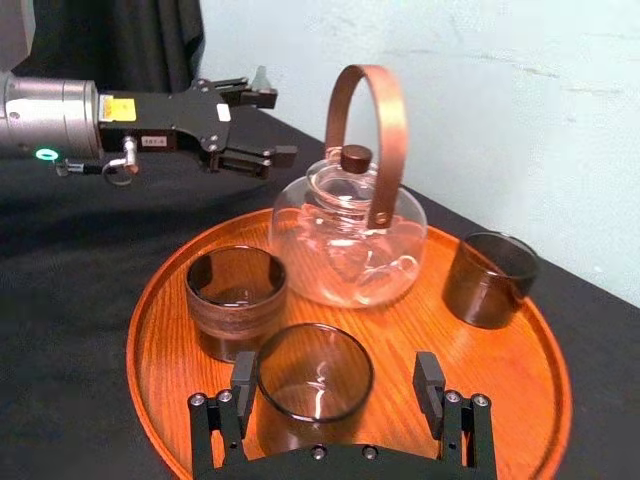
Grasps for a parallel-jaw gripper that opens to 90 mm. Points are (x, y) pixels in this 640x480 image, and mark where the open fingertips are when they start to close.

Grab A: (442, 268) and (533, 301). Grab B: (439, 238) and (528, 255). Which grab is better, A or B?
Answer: A

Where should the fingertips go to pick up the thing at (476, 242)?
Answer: [[440, 261], [541, 299]]

